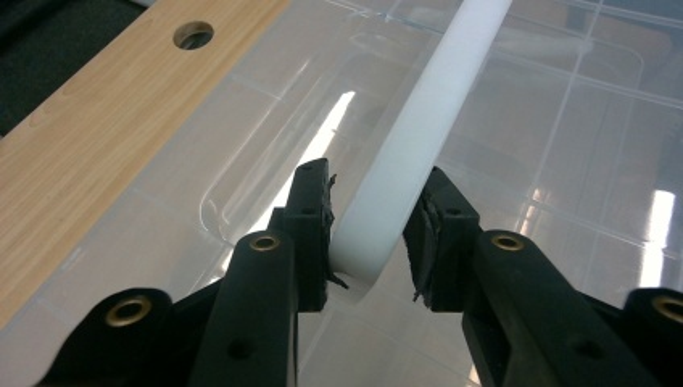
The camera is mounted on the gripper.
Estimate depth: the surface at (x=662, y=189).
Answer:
about 31.7 cm
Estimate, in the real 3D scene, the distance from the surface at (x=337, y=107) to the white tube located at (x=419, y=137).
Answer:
about 28.1 cm
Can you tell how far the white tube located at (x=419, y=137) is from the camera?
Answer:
about 9.8 cm
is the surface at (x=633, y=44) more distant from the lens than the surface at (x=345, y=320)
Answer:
yes
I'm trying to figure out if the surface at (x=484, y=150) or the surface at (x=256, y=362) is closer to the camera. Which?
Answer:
the surface at (x=256, y=362)
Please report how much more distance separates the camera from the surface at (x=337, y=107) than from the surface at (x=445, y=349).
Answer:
about 10.1 cm
